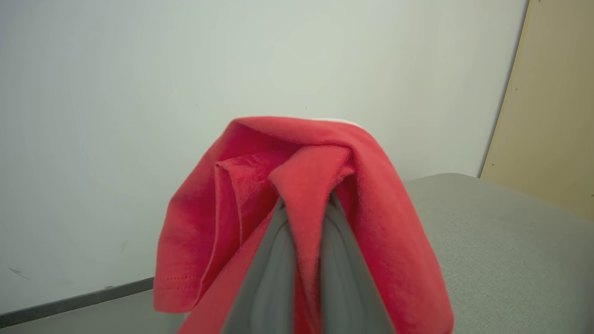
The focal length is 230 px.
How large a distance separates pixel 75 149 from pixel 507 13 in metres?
1.56

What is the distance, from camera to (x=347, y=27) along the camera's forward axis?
0.68 metres

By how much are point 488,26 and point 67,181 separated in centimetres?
150.2

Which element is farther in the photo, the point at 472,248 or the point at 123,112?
the point at 123,112

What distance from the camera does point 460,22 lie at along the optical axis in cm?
80.0

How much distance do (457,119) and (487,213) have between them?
0.59 meters

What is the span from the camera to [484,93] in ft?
3.22

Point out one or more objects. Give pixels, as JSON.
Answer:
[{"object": "red cloth", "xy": [301, 185]}]

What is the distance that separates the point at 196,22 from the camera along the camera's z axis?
1.833 ft

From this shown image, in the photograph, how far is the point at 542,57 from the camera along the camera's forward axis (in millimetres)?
858

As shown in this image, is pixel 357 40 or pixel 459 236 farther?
pixel 357 40

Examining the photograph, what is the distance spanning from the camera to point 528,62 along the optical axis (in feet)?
2.96

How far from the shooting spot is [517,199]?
59.9 centimetres

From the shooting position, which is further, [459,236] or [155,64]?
[155,64]

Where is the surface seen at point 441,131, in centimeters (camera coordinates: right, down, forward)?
(61.1, -23.0, 96.5)

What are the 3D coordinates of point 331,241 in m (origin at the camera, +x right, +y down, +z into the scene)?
(0.011, 0.018, 0.072)

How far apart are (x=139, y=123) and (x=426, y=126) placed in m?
1.00

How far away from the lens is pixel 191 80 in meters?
0.61
